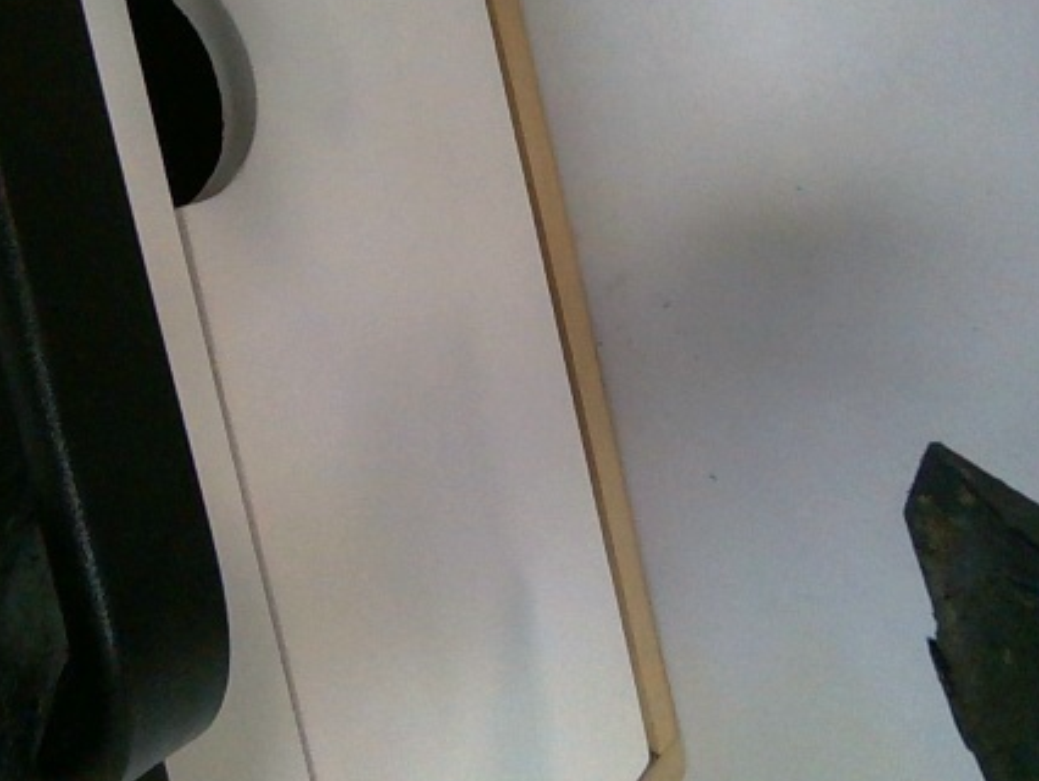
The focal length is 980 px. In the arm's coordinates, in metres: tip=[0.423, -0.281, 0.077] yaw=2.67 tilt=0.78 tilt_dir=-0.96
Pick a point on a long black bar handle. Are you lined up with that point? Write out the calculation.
Long black bar handle: pixel (20, 176)
Where the gripper would land if it went straight down: (858, 303)
Offset right in the picture ≈ -0.021 m
Offset up in the picture ≈ 0.030 m
Picture right, in the arm's axes = (cos(yaw), sin(yaw)) = (cos(2.67), sin(2.67)) = (-0.891, 0.454)
Picture up, in the arm's axes = (-sin(yaw), cos(yaw)) = (-0.454, -0.891)
Move = offset right · picture right + offset up · picture up = -0.021 · (-0.891, 0.454) + 0.030 · (-0.454, -0.891) = (0.005, -0.036) m
Target = tip + move = (0.423, -0.281) + (0.005, -0.036) = (0.428, -0.317) m
Length of the move = √(0.005² + (-0.036)²) = 0.036 m
Lined up (within 0.02 m)? 0.036 ≥ 0.02, so no
